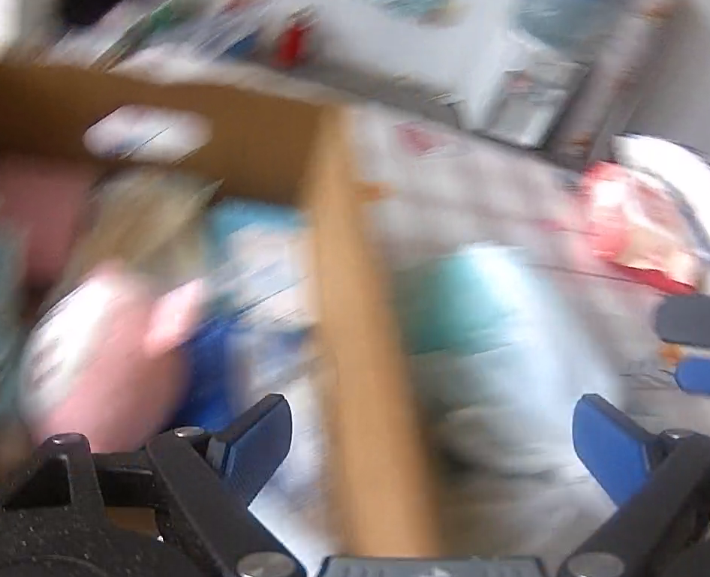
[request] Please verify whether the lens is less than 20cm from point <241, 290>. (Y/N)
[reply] N
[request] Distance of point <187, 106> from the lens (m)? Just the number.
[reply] 0.372
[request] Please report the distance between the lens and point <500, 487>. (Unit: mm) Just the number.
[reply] 271
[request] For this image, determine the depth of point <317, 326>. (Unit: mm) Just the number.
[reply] 347
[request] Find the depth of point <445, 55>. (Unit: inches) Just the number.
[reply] 74.9
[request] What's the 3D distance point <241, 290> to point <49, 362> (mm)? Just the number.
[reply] 145
